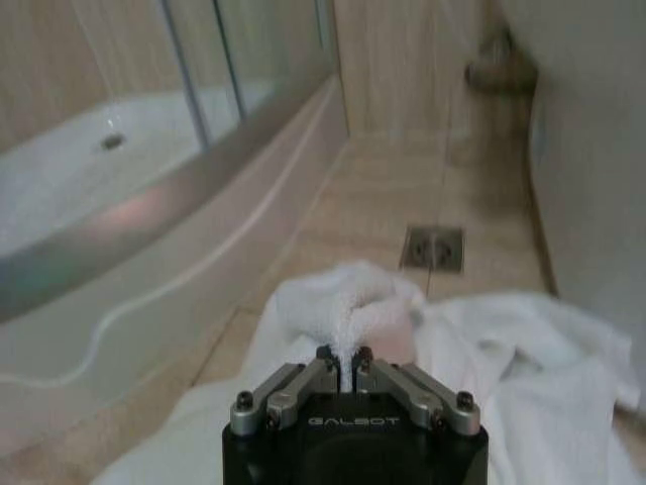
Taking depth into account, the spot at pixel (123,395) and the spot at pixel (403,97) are 32.4 in apart.
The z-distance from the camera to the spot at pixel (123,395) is 21.2 in.
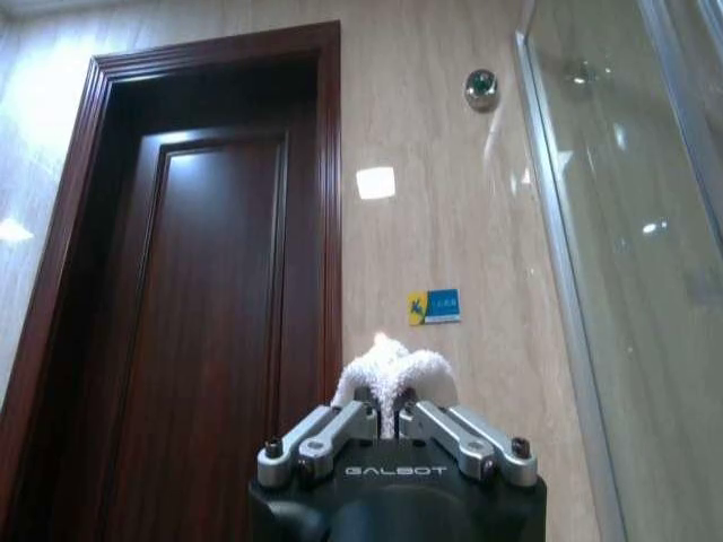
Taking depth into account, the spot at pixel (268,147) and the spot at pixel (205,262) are 13.3 in apart.
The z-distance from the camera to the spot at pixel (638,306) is 25.3 in.
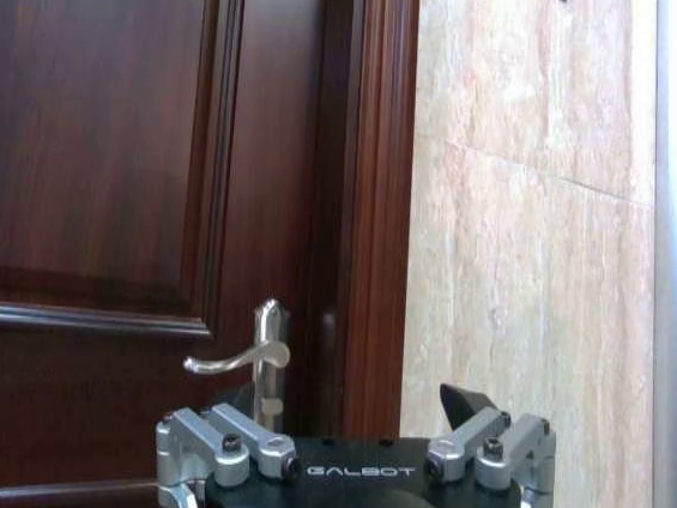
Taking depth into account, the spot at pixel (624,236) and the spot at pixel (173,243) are 26.1 in apart.
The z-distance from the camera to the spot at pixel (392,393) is 16.3 in.
